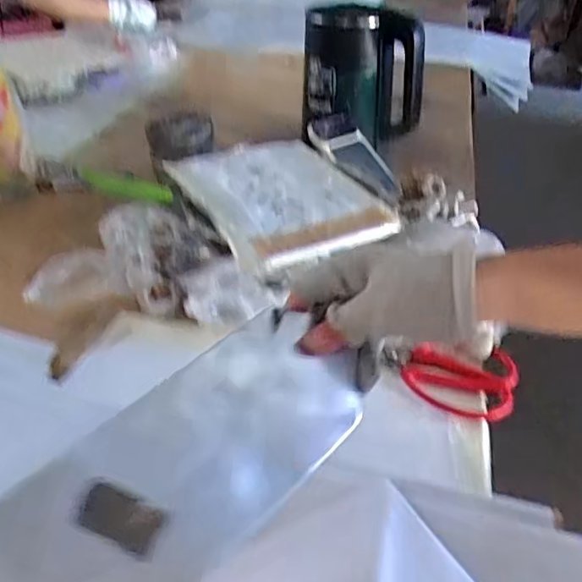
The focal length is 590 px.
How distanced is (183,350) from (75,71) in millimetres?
714

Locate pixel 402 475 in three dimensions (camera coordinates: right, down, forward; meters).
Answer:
(0.082, 0.137, 0.440)

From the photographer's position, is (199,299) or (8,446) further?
(199,299)

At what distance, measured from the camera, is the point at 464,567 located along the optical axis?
37.5 cm

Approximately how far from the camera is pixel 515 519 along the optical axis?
40.9 centimetres

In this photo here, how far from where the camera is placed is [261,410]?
368 millimetres

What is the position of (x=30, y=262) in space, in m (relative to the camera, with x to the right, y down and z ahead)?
(-0.289, -0.031, 0.659)

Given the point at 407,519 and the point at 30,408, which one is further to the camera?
the point at 30,408

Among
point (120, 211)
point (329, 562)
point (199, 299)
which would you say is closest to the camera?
point (329, 562)

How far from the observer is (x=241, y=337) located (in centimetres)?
36.9

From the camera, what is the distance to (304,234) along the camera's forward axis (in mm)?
590

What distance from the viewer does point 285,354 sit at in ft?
1.27

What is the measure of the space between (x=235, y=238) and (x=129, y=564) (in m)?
0.32

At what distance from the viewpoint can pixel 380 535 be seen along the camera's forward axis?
38.7 centimetres

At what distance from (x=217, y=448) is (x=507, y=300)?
19.6 centimetres

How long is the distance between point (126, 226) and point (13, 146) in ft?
0.84

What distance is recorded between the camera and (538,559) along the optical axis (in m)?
0.38

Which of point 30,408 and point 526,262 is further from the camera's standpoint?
point 30,408

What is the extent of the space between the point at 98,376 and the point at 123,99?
71.0cm

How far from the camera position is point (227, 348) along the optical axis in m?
0.36

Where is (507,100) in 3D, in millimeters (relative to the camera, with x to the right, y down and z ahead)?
(754, -663, 2064)

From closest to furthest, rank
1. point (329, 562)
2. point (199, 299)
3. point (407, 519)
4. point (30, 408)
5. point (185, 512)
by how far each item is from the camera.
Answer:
point (185, 512) < point (329, 562) < point (407, 519) < point (30, 408) < point (199, 299)

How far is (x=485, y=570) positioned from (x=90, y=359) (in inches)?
14.29
